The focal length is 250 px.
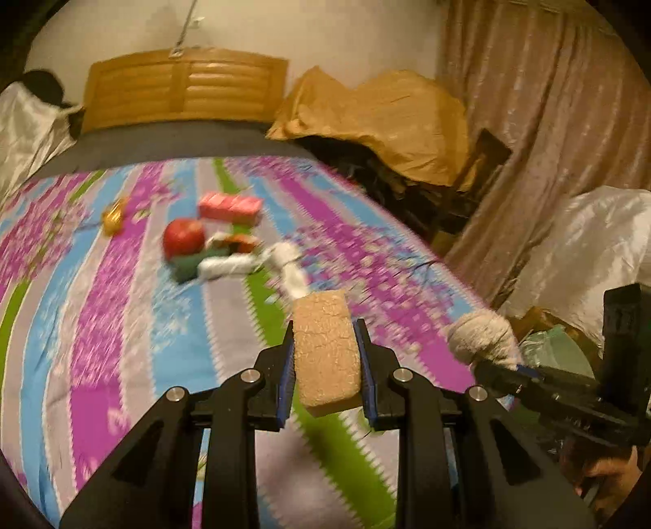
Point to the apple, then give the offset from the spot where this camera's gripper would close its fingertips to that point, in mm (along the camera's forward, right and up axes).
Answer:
(184, 238), offset (192, -210, 80)

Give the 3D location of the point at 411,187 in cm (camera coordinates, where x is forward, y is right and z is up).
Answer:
(152.9, 56.2, 54.0)

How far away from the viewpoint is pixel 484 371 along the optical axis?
5.44 inches

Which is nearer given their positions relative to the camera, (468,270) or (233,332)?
(233,332)

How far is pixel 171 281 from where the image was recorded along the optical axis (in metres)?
0.305

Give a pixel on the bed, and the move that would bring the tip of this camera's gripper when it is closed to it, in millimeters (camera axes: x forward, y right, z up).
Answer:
(122, 334), offset (82, -241, -42)

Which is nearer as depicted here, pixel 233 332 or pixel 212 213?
pixel 233 332

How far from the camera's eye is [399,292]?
1.346 feet

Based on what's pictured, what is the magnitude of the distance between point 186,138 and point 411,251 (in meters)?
1.091

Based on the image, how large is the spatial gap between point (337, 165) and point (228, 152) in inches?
27.71

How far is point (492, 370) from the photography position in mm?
134

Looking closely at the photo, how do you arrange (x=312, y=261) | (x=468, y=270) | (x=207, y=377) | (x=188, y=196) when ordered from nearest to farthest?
(x=207, y=377), (x=312, y=261), (x=188, y=196), (x=468, y=270)

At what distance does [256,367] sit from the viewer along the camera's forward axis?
8.4cm

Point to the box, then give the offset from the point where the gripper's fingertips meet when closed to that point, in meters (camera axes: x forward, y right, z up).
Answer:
(230, 208), offset (0.327, -0.191, 0.155)

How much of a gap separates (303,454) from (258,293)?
218 mm

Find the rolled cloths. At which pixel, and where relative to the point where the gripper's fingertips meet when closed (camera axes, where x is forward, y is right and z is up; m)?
(216,265), offset (0.196, -0.156, 0.040)

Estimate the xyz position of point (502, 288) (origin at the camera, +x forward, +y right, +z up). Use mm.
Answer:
(1190, 1021, -114)

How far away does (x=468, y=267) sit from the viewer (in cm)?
139.6

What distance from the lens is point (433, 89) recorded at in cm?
135.8

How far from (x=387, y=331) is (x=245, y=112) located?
1722 millimetres

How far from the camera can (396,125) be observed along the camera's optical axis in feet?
4.581
